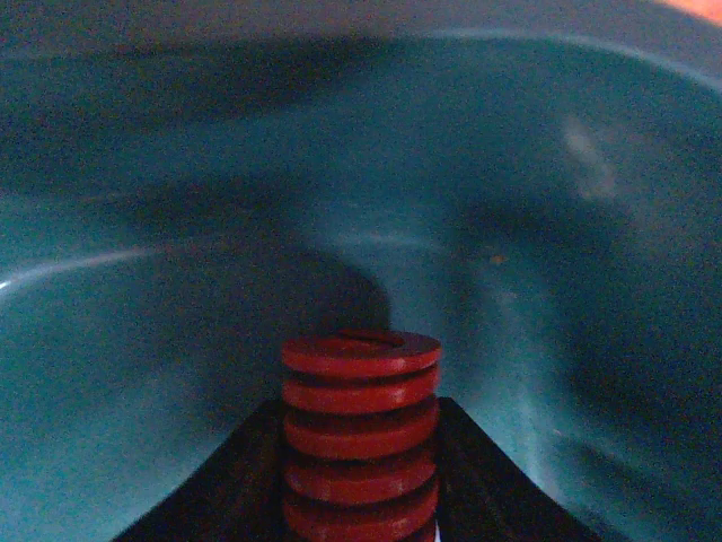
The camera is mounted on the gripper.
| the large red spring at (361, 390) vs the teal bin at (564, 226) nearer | the large red spring |
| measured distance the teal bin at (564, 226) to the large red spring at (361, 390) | 5.8 centimetres |
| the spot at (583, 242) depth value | 9.8 centimetres |
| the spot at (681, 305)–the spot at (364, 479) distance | 8.4 centimetres |
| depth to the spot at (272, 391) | 9.5 centimetres |
